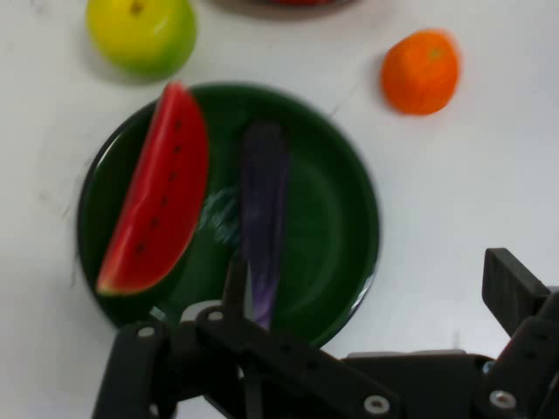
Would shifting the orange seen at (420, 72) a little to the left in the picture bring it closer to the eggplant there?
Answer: yes
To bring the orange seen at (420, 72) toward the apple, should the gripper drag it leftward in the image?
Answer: yes
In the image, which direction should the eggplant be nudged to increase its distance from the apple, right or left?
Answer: right
